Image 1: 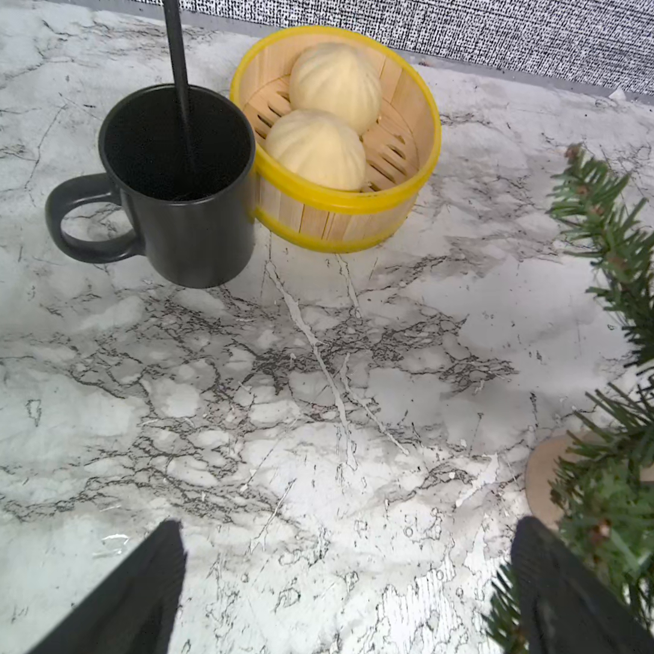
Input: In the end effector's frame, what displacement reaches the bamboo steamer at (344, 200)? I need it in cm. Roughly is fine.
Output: right 0, up 3 and forward 21
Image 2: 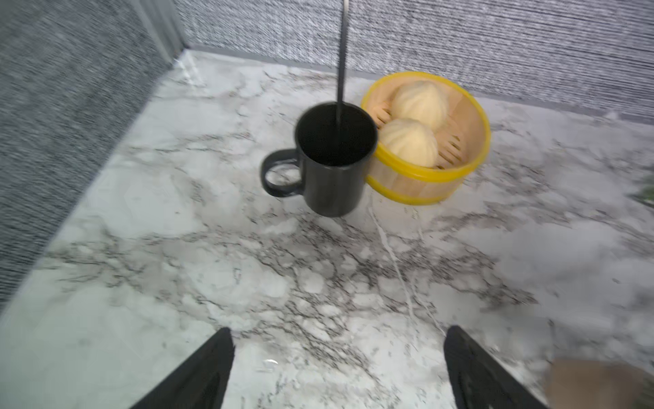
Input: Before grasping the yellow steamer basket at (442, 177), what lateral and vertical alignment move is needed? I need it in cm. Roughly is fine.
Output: right 12 and up 0
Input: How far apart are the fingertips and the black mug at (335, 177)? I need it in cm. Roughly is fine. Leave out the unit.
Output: 14
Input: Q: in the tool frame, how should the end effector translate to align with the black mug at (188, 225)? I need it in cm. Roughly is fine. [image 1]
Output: left 8 and up 3
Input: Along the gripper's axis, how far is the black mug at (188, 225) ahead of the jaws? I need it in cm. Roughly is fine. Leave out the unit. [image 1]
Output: 15
